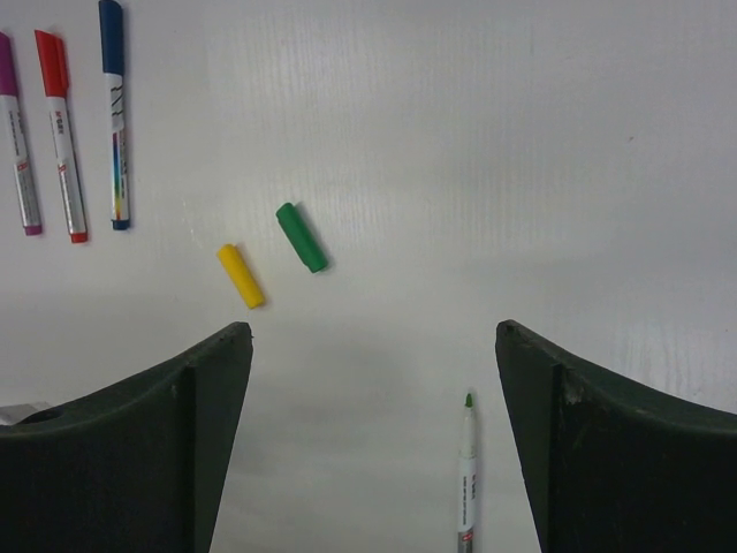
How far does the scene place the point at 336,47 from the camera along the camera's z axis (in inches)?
9.37

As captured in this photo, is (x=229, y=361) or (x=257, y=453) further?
(x=257, y=453)

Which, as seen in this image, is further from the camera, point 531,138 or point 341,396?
point 341,396

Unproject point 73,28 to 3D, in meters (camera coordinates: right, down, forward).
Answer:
(-0.201, -0.168, 0.296)

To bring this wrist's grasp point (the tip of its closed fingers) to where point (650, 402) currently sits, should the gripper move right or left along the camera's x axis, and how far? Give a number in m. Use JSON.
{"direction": "right", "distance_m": 0.049}

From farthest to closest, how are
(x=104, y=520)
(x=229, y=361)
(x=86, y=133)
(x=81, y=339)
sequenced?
(x=81, y=339) > (x=86, y=133) > (x=229, y=361) > (x=104, y=520)

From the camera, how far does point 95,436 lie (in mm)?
67

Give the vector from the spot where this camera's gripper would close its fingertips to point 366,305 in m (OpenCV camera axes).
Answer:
(-0.004, -0.002, 0.110)

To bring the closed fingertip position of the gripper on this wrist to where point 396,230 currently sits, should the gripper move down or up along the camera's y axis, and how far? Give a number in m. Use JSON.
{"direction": "up", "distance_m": 0.044}

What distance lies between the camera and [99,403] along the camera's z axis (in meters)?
0.082

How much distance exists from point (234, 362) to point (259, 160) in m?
0.168

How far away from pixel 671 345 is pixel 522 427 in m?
0.130

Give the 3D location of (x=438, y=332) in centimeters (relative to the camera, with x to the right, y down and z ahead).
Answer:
(3.4, 2.7, 24.8)

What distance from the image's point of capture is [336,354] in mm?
273

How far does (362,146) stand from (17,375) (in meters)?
0.369

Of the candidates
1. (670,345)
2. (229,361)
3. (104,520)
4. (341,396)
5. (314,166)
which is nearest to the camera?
(104,520)

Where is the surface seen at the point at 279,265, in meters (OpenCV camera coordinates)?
(-0.059, -0.010, 0.275)

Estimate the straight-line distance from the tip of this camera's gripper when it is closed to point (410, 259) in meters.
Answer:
0.102

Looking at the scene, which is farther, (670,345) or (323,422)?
(323,422)

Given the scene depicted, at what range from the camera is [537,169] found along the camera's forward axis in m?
0.215

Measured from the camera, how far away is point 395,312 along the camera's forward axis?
0.254 metres

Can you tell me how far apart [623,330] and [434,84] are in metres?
0.151

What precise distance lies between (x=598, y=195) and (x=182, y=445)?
0.198 metres

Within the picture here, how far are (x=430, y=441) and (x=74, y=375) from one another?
0.293 meters

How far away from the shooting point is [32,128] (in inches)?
12.82

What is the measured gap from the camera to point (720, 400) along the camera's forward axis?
8.13 inches

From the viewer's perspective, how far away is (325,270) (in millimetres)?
265
